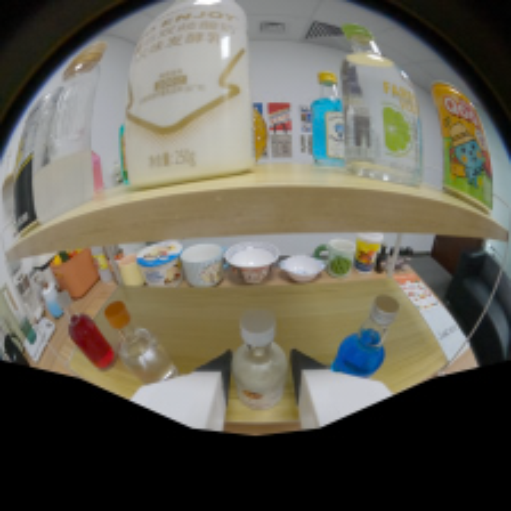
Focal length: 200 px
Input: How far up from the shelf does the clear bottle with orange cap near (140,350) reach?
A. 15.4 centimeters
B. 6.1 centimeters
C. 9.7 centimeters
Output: C
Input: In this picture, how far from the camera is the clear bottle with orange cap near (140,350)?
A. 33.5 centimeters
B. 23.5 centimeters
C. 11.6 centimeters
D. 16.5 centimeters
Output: C
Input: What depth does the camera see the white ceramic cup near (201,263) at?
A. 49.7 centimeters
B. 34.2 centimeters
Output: A
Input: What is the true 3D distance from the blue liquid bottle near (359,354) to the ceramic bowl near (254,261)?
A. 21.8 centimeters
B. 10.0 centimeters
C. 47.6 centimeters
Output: C
